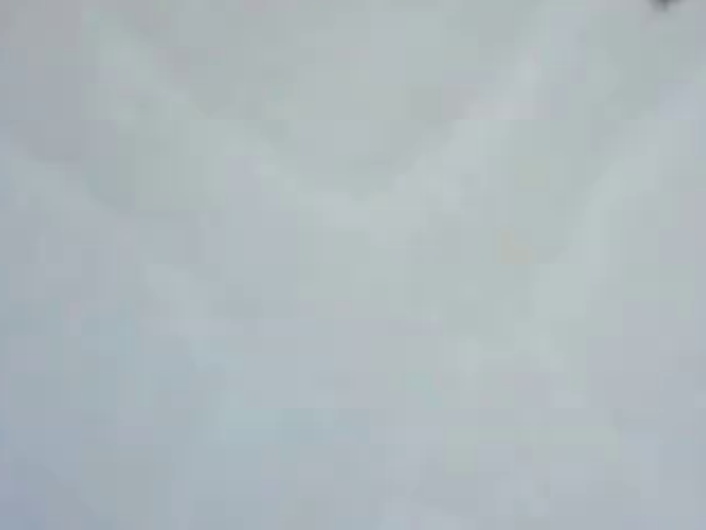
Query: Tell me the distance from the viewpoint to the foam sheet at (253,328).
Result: The foam sheet at (253,328) sits about 25.0 cm away.
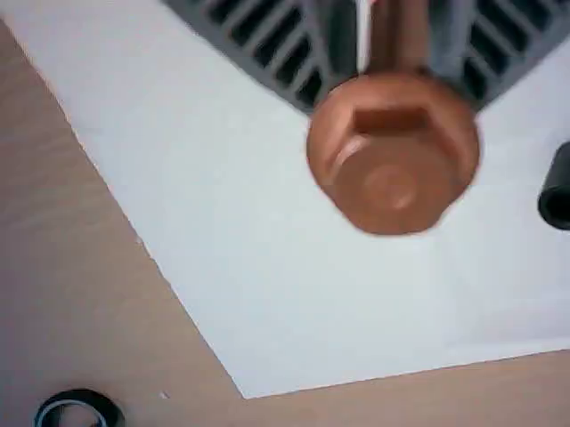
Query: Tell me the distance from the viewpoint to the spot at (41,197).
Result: The spot at (41,197) sits about 25.7 cm away.
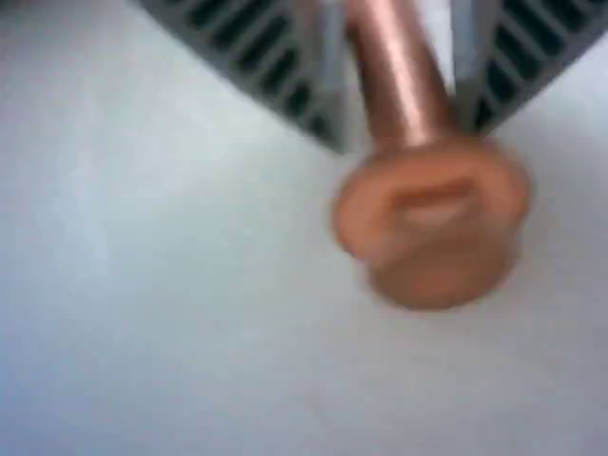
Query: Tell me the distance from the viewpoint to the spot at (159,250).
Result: The spot at (159,250) sits about 11.7 cm away.
